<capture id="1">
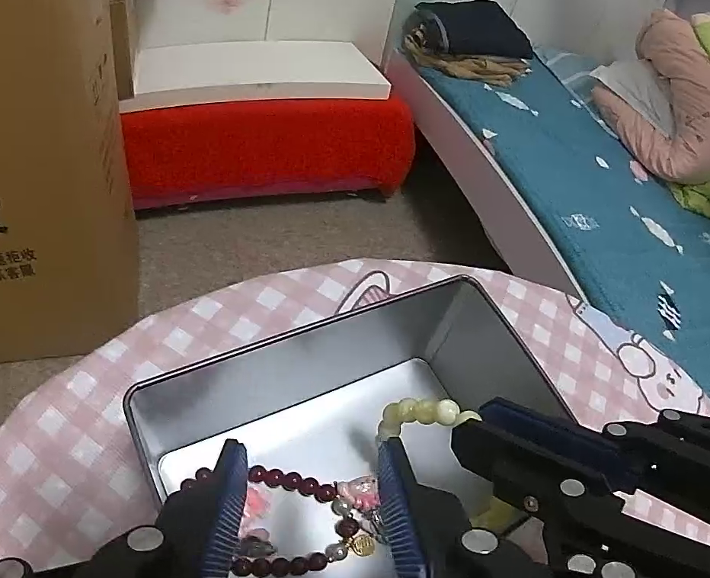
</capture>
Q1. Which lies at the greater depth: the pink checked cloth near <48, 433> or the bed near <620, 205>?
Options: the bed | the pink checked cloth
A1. the bed

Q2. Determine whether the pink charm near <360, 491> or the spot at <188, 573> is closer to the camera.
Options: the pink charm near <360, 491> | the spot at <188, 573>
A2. the spot at <188, 573>

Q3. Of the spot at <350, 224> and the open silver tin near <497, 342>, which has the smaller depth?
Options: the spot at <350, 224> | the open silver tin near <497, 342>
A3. the open silver tin near <497, 342>

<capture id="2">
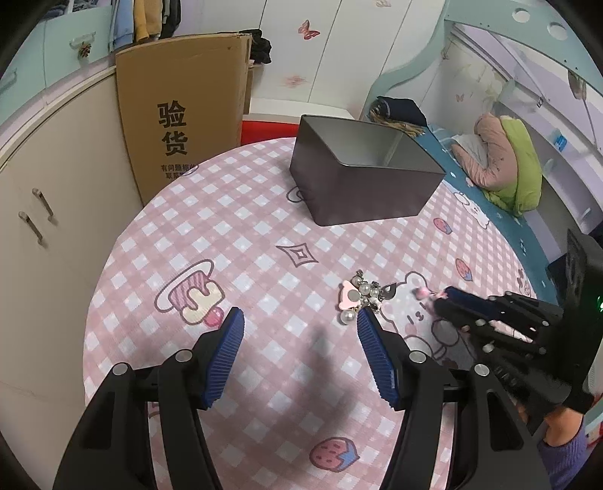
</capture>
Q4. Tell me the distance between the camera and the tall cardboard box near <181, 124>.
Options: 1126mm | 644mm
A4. 644mm

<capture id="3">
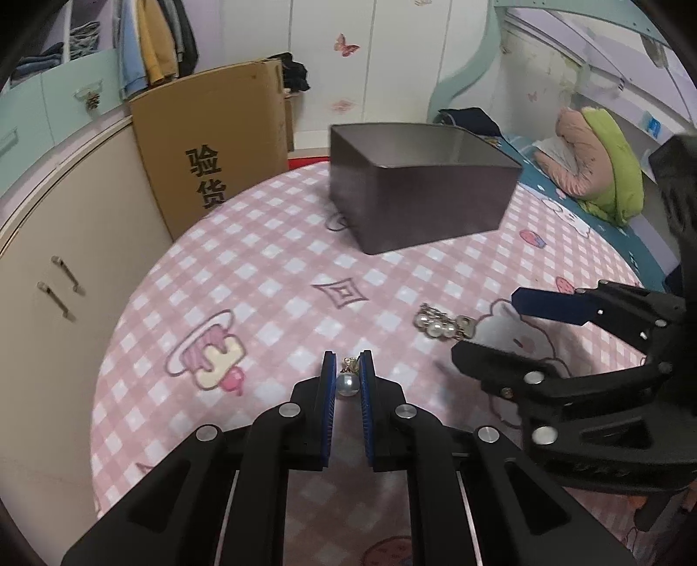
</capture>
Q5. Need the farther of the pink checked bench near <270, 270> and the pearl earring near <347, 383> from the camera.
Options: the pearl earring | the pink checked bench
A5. the pink checked bench

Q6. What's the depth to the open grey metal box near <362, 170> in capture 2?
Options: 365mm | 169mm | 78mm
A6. 169mm

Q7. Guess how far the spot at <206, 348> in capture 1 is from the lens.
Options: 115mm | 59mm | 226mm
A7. 226mm

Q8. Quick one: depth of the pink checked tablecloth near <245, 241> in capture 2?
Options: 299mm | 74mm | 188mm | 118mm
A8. 188mm

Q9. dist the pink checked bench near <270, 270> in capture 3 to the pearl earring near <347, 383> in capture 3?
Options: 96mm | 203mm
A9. 96mm

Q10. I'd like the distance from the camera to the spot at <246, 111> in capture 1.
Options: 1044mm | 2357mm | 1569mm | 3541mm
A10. 1044mm

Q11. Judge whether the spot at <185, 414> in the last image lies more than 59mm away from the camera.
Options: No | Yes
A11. Yes

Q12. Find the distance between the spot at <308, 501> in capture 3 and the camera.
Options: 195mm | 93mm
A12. 93mm

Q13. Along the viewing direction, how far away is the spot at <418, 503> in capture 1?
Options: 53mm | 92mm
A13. 92mm

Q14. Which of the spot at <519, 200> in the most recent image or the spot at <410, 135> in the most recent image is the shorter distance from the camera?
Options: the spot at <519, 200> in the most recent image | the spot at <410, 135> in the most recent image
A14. the spot at <410, 135> in the most recent image

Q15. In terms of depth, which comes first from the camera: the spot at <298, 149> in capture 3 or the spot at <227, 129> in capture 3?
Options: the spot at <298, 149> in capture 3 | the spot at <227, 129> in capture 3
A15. the spot at <227, 129> in capture 3

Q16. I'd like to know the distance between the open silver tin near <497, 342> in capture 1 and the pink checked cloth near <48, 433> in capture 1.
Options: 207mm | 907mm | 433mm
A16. 207mm

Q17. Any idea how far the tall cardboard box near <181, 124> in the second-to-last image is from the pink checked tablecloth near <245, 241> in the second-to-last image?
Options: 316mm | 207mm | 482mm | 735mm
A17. 735mm

